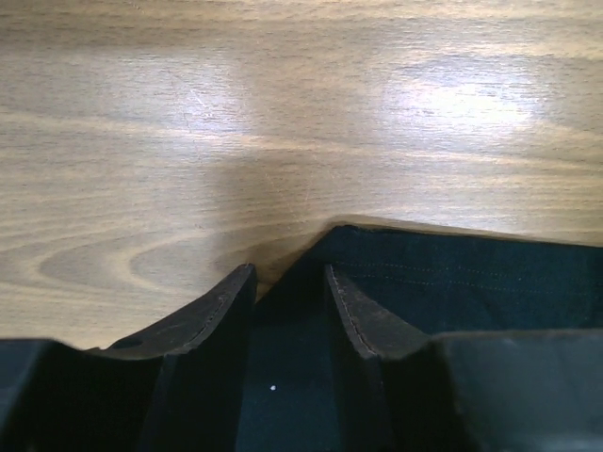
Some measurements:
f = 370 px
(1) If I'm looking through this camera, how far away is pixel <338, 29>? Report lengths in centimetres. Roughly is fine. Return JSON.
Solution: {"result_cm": 12}
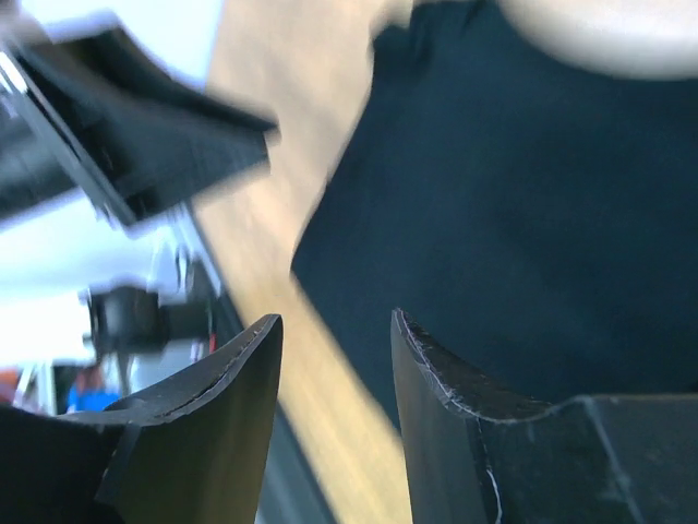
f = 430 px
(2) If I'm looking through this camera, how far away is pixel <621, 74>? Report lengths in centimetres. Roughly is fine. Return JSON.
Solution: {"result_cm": 19}
